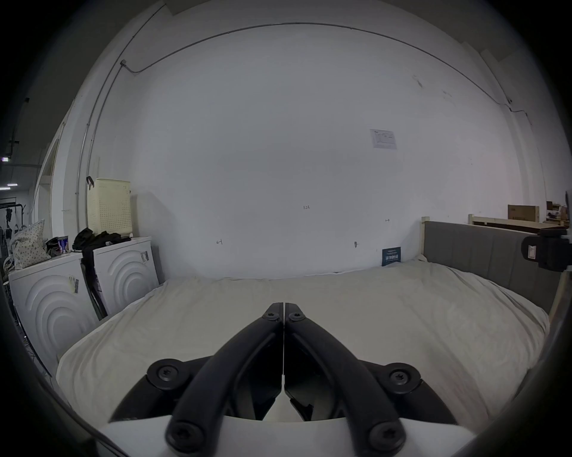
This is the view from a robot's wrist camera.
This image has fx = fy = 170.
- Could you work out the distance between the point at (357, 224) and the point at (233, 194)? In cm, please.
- Roughly 90.7 centimeters
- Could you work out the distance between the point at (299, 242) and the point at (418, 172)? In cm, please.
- Roughly 115.2 centimeters
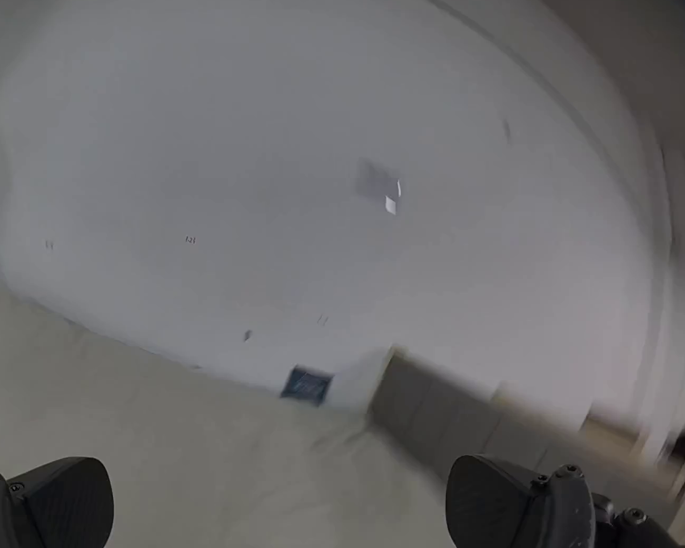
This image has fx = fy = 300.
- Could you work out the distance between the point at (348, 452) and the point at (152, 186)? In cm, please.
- Roughly 119.9 centimeters
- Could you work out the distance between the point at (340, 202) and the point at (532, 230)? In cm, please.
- Roughly 125.1 centimeters
